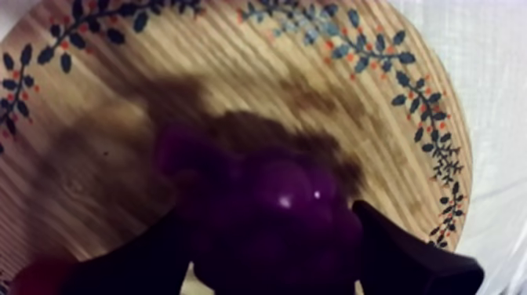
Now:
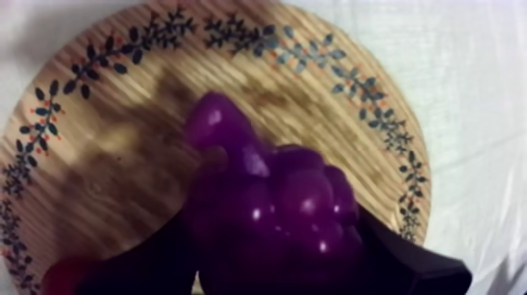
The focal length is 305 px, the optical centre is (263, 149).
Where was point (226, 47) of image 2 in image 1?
[268, 24]
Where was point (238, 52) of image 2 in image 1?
[282, 33]
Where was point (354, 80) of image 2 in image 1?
[418, 93]
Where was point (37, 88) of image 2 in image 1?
[5, 53]
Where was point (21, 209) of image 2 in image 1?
out of view
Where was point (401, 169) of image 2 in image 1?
[442, 200]
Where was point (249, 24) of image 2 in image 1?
[304, 0]
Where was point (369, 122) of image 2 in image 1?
[423, 146]
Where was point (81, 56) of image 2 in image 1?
[65, 14]
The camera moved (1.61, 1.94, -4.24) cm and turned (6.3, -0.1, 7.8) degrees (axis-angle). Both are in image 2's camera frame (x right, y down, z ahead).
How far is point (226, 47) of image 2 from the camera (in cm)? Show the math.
Match in image 1: (268, 24)
Lens distortion: too large to triangulate
Depth by eye ≈ 15.6 cm
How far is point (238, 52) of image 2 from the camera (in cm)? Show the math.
Match in image 1: (282, 33)
Lens distortion: too large to triangulate
Depth by eye ≈ 15.8 cm
